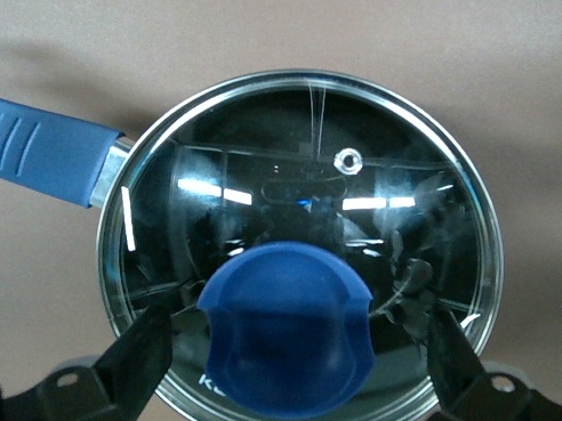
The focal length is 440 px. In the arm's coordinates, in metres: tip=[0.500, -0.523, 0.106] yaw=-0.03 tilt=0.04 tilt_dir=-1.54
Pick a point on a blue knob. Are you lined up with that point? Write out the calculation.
Blue knob: at (284, 330)
Where the gripper would land: (300, 335)
Gap right in the image: about -0.003 m
Gap up in the image: about 0.011 m
Image right, in the arm's axes = (cos(yaw), sin(yaw)) = (cos(-0.03), sin(-0.03)) = (1.000, -0.030)
Image up, in the arm's axes = (-sin(yaw), cos(yaw)) = (0.030, 1.000)
Move = gap right * image right + gap up * image up = -0.003 * (1.000, -0.030) + 0.011 * (0.030, 1.000) = (-0.003, 0.011) m
Target = tip + move = (0.500, -0.523) + (-0.003, 0.011) = (0.497, -0.512) m
Distance to move = sqrt((-0.003)^2 + 0.011^2) = 0.011 m
Lined up (within 0.02 m)? 0.011 < 0.02, so yes
